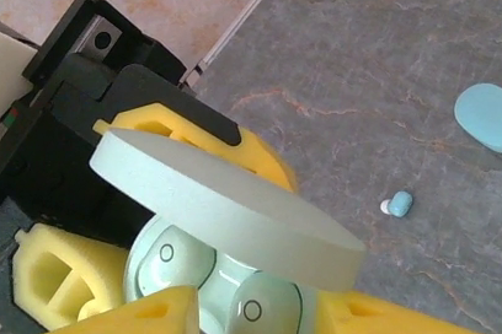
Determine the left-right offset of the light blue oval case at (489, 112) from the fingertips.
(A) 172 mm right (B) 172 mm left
(A) 172 mm right
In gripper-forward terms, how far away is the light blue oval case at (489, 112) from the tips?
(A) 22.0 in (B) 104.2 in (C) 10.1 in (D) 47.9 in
(C) 10.1 in
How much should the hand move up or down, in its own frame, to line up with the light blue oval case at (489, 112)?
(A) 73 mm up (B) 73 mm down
(B) 73 mm down
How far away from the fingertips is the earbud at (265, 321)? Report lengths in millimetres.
4 mm
